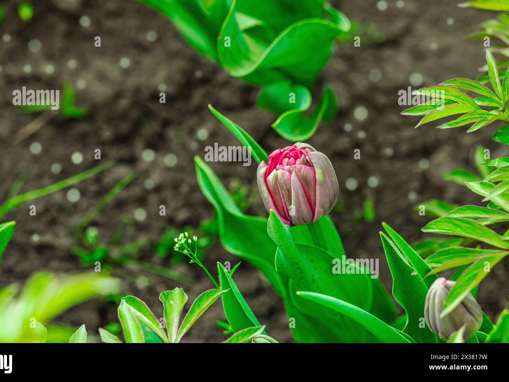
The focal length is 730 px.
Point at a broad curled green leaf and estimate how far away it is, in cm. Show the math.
Position in the image: (408, 290)
Endpoints: (383, 233), (424, 342)
Span in pixels = √((424 − 383)² + (342 − 233)²) = 116 px
True span ≈ 6.3 cm
Distance from the camera = focal length × true span / span in pixels = 730 × 6.3 / 116 = 39.6 cm
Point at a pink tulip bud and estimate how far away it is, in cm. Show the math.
Position in the image: (298, 184)
Endpoints: (269, 157), (328, 212)
Span in pixels = √((328 − 269)² + (212 − 157)²) = 81 px
True span ≈ 4.4 cm
Distance from the camera = focal length × true span / span in pixels = 730 × 4.4 / 81 = 39.7 cm
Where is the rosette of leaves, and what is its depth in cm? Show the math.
Position in the image: (297, 264)
Endpoints: (194, 158), (373, 340)
Span in pixels = √((373 − 194)² + (340 − 158)²) = 255 px
True span ≈ 15.5 cm
Distance from the camera = focal length × true span / span in pixels = 730 × 15.5 / 255 = 44.4 cm
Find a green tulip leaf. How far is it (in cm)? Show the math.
Position in the image: (358, 317)
Endpoints: (297, 291), (411, 342)
Span in pixels = √((411 − 297)² + (342 − 291)²) = 125 px
True span ≈ 6.4 cm
Distance from the camera = focal length × true span / span in pixels = 730 × 6.4 / 125 = 37.4 cm
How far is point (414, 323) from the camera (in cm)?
40.2
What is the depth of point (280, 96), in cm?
58.0
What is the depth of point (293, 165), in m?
0.390
